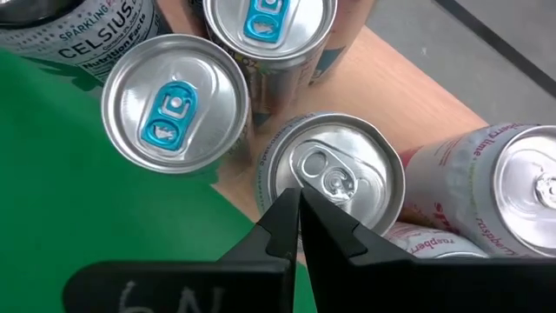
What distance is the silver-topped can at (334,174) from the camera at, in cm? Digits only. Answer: 13
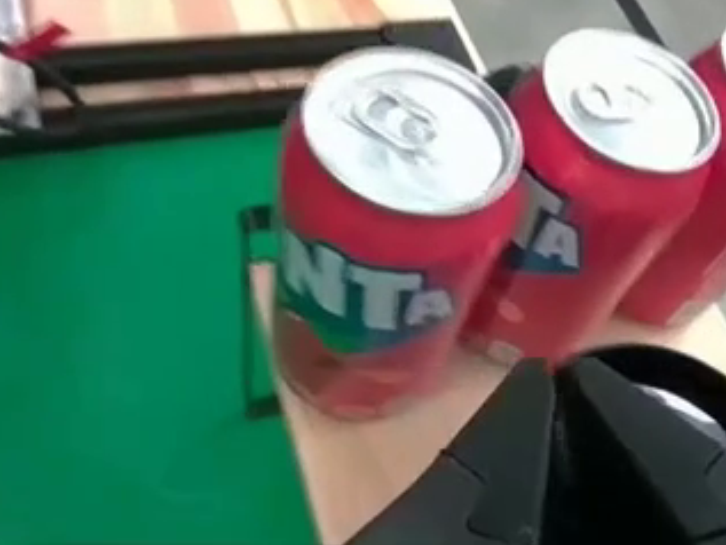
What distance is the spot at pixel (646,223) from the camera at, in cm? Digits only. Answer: 20
